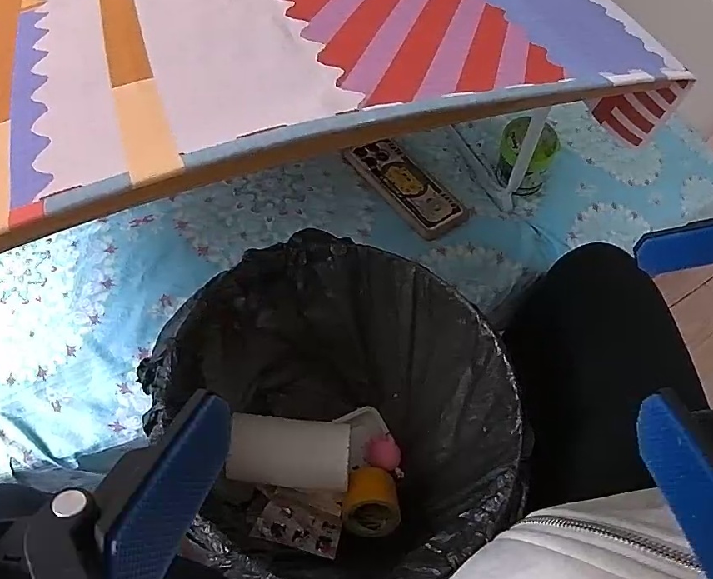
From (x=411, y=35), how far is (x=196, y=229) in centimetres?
30.0

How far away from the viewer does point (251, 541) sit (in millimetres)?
280

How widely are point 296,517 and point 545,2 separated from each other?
0.490 meters

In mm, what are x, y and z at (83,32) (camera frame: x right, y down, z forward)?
(-185, -159, 268)

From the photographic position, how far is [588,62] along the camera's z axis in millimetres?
350

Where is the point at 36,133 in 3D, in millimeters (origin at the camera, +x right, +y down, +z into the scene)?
(-173, -76, 223)

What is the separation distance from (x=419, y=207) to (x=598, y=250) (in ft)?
0.686

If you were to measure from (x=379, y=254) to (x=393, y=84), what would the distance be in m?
0.117

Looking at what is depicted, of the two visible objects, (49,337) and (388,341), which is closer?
(388,341)

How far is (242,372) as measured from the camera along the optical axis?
392mm

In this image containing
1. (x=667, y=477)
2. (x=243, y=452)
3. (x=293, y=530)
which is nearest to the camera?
(x=667, y=477)

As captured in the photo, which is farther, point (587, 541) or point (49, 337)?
point (49, 337)

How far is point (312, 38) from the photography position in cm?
29.7

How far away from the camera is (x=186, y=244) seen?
501mm

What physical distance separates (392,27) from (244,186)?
10.93 inches

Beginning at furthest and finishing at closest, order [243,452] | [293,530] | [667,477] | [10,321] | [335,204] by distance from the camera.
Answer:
[335,204] → [10,321] → [243,452] → [293,530] → [667,477]

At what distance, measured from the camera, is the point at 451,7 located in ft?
1.154

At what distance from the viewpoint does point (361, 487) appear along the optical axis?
396mm

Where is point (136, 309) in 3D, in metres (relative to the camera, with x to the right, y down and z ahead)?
(-0.213, 0.021, 0.460)

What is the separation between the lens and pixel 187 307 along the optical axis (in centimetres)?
31.4

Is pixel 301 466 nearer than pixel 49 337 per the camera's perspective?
Yes

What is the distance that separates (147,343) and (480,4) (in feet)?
1.366

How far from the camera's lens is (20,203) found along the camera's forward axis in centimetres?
20.1
